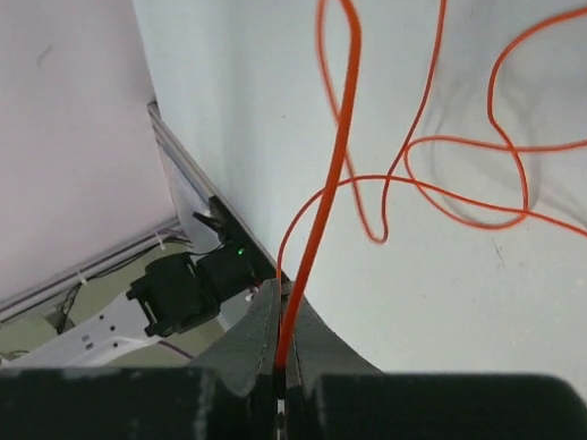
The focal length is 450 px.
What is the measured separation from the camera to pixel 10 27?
1.702 ft

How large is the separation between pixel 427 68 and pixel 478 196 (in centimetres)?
6.4

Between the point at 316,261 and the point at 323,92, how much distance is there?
176mm

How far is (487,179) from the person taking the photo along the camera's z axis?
20.4 centimetres

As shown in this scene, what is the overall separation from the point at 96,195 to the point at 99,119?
0.150 meters

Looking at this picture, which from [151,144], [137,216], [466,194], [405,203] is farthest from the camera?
[137,216]

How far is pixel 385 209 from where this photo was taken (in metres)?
0.281

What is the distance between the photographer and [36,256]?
766mm

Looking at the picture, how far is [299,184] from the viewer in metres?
0.368

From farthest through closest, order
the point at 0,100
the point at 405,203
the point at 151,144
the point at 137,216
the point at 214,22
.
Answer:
the point at 137,216
the point at 151,144
the point at 0,100
the point at 214,22
the point at 405,203

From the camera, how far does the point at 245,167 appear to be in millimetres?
458

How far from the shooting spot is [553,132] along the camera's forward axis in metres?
0.168

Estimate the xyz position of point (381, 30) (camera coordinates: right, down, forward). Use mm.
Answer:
(43, -92, 218)

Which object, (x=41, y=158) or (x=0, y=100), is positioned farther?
(x=41, y=158)

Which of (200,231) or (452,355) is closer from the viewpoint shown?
(452,355)

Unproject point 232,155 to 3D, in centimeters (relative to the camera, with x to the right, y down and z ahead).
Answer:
(-6.5, -6.8, 47.6)

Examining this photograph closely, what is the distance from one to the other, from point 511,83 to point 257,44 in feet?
0.664

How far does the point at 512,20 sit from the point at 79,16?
0.553m

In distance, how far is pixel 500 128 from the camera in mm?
186

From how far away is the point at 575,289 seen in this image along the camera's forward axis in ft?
0.621

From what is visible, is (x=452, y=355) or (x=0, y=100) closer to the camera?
(x=452, y=355)

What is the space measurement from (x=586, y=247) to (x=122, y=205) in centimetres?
76.3

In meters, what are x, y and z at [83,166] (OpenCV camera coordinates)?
(-0.336, -0.086, 0.701)
